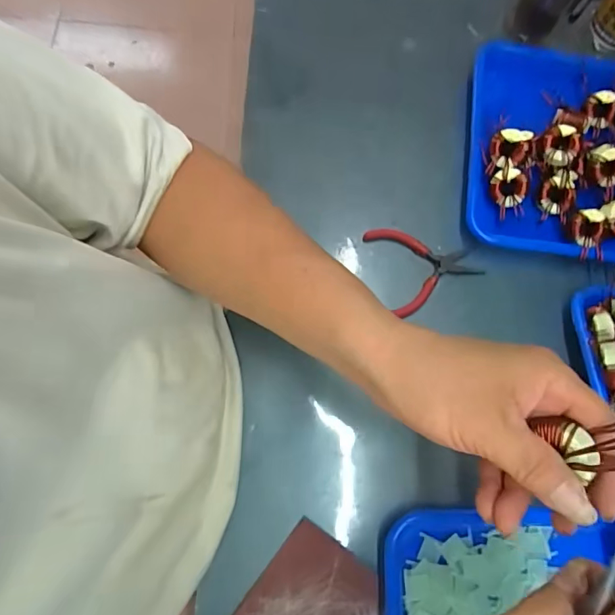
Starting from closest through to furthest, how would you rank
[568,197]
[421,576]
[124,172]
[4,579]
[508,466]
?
[508,466] → [4,579] → [124,172] → [421,576] → [568,197]

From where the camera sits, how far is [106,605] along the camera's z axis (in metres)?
0.305

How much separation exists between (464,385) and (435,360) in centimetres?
2.1

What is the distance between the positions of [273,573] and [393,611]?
10.3 centimetres

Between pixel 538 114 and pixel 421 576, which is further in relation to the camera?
pixel 538 114

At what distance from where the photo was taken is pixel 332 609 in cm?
38.9

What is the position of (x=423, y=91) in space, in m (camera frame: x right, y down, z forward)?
(0.146, -0.266, 0.564)

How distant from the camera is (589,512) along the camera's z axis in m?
0.210

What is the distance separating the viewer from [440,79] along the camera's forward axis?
0.555 m

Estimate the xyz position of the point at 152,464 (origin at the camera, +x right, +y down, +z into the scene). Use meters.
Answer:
(-0.108, 0.113, 0.350)

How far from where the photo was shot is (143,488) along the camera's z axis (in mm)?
344

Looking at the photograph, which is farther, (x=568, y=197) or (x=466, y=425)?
(x=568, y=197)

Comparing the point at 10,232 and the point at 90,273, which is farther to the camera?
the point at 90,273

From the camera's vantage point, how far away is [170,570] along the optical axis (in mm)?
348

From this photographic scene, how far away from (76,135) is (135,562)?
27.2 centimetres

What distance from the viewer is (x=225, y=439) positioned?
40.2 centimetres

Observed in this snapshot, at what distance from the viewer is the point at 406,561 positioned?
0.386 m

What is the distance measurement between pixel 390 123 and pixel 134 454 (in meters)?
0.471

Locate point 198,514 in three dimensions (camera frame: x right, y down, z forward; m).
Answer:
(-0.081, 0.161, 0.374)

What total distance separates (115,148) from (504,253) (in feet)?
1.197

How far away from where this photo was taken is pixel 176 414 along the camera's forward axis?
1.209 feet

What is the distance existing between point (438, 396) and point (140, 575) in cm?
24.2

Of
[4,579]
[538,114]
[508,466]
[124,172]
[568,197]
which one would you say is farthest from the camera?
[538,114]
